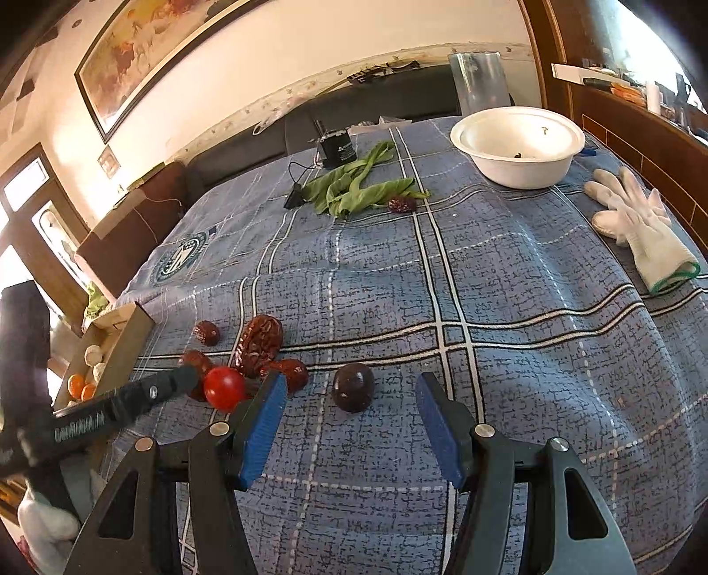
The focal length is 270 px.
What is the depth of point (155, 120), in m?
1.22
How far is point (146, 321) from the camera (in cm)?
26.6
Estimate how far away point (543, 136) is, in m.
0.20
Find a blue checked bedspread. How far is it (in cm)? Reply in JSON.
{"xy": [498, 290], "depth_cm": 15.3}
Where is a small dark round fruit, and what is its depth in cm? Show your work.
Position in the image: (352, 394)
Endpoints: (334, 384), (374, 390)
Apparent size = √((374 − 334)² + (390 − 384)²) = 40 px
Real size ≈ 2.0 cm
Distance from the camera = focal length × real size ÷ apparent size = 270 × 2.0 ÷ 40 = 13.5 cm
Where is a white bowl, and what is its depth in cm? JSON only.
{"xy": [547, 140], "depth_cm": 20.2}
